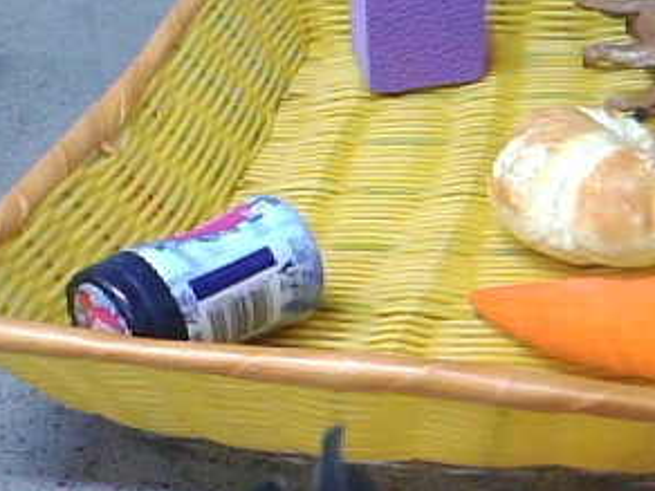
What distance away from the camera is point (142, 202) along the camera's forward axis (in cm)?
45.5

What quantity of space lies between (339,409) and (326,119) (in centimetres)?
26.5

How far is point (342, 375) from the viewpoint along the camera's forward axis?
295 millimetres

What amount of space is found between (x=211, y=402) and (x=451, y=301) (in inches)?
4.98

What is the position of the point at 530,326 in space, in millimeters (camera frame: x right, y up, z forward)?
(69, -27, 376)

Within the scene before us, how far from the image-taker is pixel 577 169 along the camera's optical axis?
0.414 m

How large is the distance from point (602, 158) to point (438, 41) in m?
0.161

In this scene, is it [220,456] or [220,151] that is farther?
[220,151]

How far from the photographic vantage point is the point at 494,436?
0.316m

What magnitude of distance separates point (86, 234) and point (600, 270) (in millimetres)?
197

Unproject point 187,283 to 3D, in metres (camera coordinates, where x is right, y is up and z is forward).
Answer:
(-0.046, -0.013, 0.360)

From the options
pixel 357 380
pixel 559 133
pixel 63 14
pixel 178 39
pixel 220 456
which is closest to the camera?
pixel 357 380

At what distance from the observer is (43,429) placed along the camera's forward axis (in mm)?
385

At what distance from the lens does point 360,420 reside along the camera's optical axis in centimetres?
32.0

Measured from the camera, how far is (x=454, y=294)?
423 mm

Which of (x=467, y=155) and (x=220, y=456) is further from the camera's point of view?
(x=467, y=155)

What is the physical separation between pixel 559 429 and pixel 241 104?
288 mm

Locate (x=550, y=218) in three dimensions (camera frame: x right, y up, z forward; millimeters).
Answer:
(83, 10, 415)

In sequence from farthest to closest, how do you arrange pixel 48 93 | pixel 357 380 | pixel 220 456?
pixel 48 93 > pixel 220 456 > pixel 357 380

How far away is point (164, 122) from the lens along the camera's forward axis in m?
0.494

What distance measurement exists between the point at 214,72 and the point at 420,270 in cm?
16.1

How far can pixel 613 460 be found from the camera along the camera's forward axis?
0.323 metres
